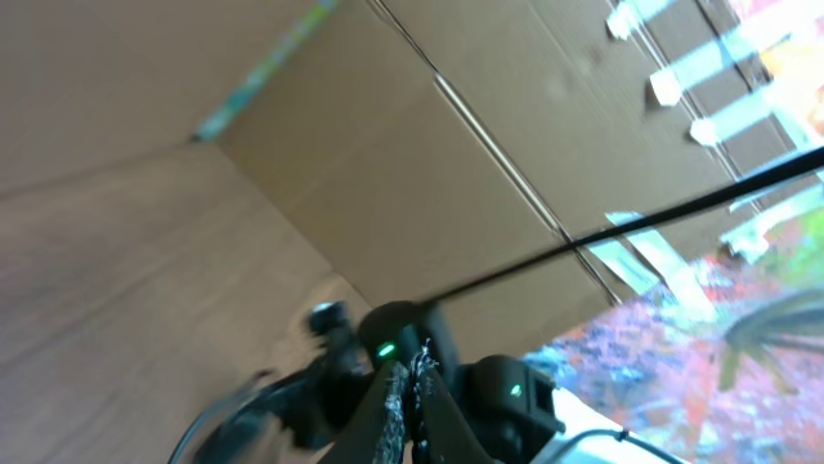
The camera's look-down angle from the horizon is 21°.
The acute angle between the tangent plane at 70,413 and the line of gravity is 90°.
